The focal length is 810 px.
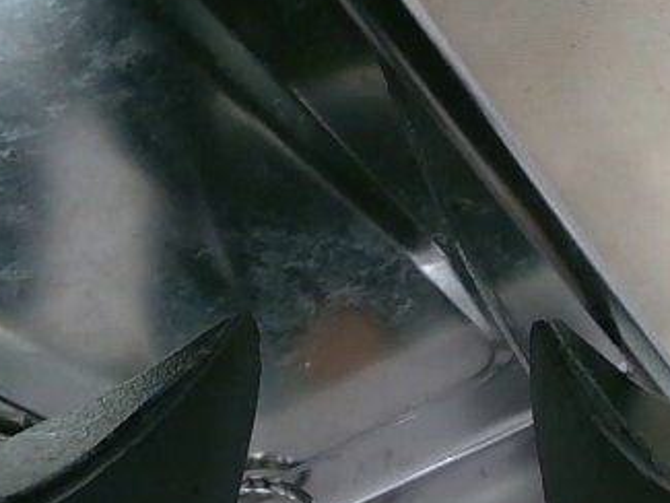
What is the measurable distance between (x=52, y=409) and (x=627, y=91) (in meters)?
0.134

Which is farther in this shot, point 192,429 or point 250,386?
point 250,386

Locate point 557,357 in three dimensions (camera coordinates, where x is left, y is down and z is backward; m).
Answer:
(-0.034, 0.016, -0.122)

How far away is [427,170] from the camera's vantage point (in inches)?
5.50

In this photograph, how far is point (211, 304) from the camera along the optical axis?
0.161 metres

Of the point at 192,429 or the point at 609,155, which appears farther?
the point at 609,155

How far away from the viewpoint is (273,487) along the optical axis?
208 millimetres

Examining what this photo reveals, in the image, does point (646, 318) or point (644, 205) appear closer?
point (644, 205)

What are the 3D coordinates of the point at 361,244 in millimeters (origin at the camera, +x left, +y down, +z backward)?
(-5, -1, -152)

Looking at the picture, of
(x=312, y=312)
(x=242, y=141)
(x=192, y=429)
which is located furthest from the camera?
(x=312, y=312)

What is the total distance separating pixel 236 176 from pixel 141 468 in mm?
60

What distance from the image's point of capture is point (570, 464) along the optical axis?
0.362ft

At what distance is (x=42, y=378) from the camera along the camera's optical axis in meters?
0.173

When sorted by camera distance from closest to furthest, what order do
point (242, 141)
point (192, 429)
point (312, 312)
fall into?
point (192, 429) < point (242, 141) < point (312, 312)

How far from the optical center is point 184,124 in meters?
0.131

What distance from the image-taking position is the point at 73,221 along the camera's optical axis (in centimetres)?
14.4

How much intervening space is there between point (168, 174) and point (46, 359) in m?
0.055

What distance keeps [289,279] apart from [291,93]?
0.139ft

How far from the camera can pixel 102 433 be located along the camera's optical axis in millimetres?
92

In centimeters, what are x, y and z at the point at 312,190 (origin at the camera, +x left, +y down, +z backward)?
(0.4, -1.1, -14.3)

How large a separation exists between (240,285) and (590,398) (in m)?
0.078

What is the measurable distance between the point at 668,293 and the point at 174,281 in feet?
0.340

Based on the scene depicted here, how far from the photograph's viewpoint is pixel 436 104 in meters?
0.128
